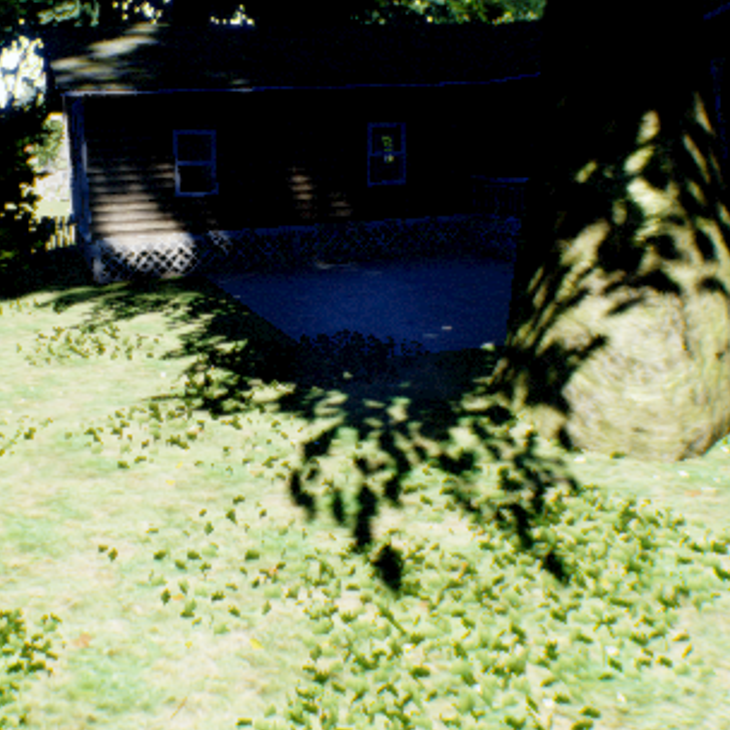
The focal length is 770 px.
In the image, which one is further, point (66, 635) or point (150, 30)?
point (150, 30)

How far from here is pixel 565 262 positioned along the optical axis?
348 inches

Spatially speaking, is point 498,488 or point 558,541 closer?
point 558,541

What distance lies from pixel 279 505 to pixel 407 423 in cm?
243

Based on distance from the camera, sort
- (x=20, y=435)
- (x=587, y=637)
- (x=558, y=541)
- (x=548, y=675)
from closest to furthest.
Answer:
(x=548, y=675)
(x=587, y=637)
(x=558, y=541)
(x=20, y=435)

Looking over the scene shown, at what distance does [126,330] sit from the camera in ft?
42.9

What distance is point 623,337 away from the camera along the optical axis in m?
8.29

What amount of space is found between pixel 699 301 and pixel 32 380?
323 inches

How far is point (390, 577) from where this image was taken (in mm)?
5992

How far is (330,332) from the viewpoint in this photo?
12983mm

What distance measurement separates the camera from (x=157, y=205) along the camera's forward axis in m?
17.6

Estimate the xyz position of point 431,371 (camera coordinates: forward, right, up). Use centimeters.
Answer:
(1096, 81, -3)

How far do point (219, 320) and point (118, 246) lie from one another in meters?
5.33

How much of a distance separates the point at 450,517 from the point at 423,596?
1.28 meters

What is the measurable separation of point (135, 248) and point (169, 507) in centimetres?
1220

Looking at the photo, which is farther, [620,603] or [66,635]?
[620,603]

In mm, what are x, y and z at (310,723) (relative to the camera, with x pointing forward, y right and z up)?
(4536, -345, -1949)

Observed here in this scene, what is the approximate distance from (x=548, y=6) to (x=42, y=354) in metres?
8.38

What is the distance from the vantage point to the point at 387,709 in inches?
185

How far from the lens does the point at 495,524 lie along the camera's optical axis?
265 inches

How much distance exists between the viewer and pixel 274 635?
5250 millimetres

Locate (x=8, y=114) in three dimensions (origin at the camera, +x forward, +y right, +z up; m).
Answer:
(15.95, -8.16, 5.75)

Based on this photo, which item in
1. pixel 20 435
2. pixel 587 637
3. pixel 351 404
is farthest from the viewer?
pixel 351 404
